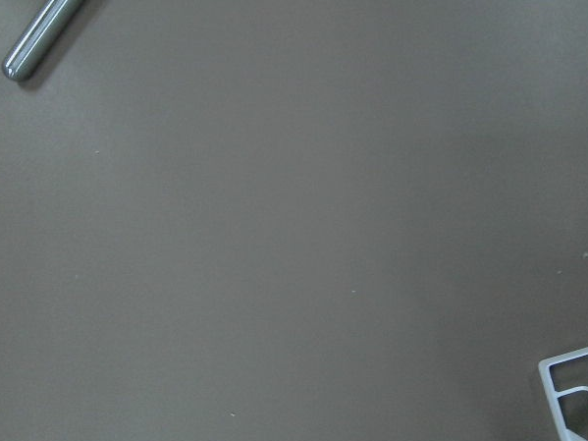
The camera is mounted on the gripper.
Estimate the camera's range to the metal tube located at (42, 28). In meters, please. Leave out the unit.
0.438
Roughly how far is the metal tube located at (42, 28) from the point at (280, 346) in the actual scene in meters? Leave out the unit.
0.378
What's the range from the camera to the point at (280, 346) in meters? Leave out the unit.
0.412
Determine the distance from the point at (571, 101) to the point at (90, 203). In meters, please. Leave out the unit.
0.463
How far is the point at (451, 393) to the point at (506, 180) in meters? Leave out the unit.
0.199
